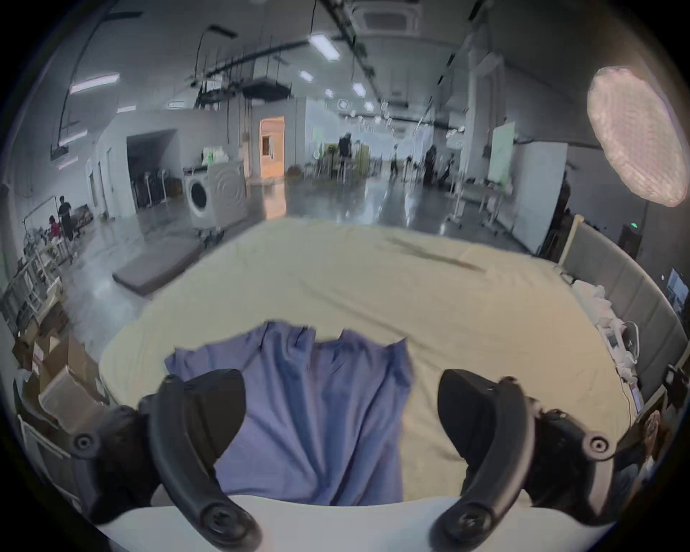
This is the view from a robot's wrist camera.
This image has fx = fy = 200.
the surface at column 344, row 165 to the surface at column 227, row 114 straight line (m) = 4.67
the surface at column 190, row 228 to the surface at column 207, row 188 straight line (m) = 1.03
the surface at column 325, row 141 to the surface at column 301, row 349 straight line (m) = 7.34
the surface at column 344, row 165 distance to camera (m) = 5.51
